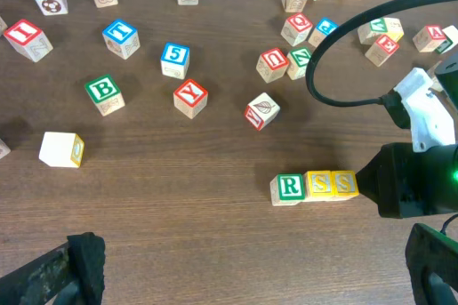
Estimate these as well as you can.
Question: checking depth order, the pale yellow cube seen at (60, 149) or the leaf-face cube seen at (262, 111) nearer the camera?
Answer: the pale yellow cube

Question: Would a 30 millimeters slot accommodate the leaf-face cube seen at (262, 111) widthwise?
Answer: no

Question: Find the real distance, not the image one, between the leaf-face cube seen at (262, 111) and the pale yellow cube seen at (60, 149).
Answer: 22.3 centimeters

